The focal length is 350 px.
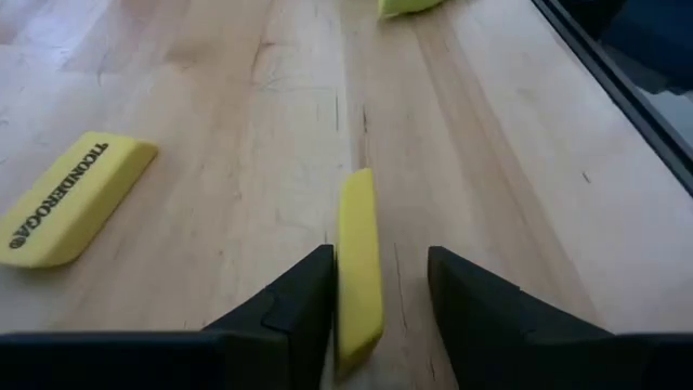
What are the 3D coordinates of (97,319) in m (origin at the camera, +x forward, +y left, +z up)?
(0.097, 0.070, -0.034)

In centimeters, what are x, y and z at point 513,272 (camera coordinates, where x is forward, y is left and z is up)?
(11.7, -5.5, -2.5)

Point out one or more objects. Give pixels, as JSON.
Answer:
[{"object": "thin yellow eraser", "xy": [360, 265]}]

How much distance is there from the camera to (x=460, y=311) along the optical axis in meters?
0.08

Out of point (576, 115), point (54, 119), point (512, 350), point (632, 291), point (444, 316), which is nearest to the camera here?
point (512, 350)

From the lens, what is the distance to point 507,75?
7.52 inches

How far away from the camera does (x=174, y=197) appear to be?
0.12 m

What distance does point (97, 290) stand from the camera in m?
0.10

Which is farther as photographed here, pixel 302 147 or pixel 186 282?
pixel 302 147

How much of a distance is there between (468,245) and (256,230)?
7.3 cm

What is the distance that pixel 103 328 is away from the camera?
0.10 metres

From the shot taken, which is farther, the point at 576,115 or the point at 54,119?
the point at 576,115

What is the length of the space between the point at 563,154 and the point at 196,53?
184mm

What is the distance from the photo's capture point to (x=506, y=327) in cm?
6.2

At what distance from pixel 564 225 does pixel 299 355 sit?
11.3 centimetres

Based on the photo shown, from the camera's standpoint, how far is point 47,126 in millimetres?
139

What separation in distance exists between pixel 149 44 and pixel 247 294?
15.0 centimetres

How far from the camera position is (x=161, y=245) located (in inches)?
4.41
